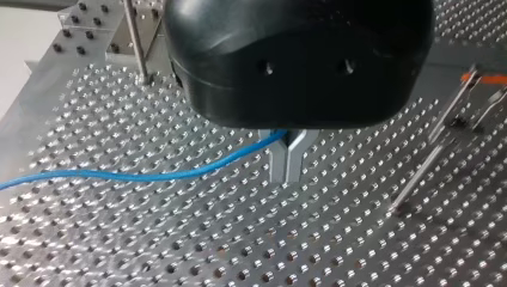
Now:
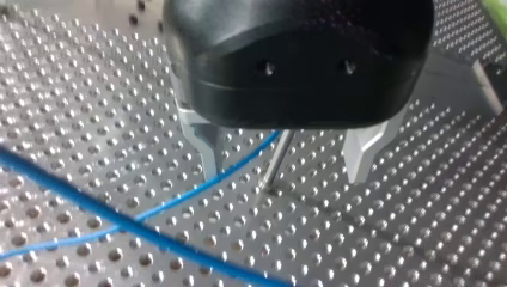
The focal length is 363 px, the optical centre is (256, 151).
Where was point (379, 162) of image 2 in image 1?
[491, 175]
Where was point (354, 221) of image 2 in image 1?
[478, 235]
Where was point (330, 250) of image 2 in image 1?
[462, 264]
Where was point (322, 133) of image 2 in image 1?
[433, 153]
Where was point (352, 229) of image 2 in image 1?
[478, 243]
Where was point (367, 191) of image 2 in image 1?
[485, 206]
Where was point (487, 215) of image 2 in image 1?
out of view
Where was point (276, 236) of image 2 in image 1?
[410, 255]
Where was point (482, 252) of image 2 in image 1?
out of view
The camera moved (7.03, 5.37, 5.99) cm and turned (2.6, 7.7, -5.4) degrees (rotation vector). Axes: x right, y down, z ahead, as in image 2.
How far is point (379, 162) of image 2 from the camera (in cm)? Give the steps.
Match in image 1: (491, 175)
Lens distortion: small
Without the rotation = (491, 175) rotated by (-2.6, -7.7, 5.4) degrees = (424, 208)
Shift in y = 208 - 162 = 46 px
Pixels from centre = 208 - 151 = 57 px
Depth = (focal length * move down - pixels from centre * move ahead) / shift = (363 * 5.37 - 57 * 5.99) / 46 = (1949.31 - 341.43) / 46 = 1607.88 / 46 = 35.0 cm
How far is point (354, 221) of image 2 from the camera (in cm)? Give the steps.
Match in image 1: (478, 235)
Lens distortion: small
Without the rotation = (478, 235) rotated by (-2.6, -7.7, 5.4) degrees = (409, 264)
Shift in x = 409 - 354 = 55 px
Pixels from centre = 409 - 256 = 153 px
Depth = (focal length * move right - pixels from centre * move ahead) / shift = (363 * 7.03 - 153 * 5.99) / 55 = (2551.89 - 916.47) / 55 = 1635.42 / 55 = 29.7 cm
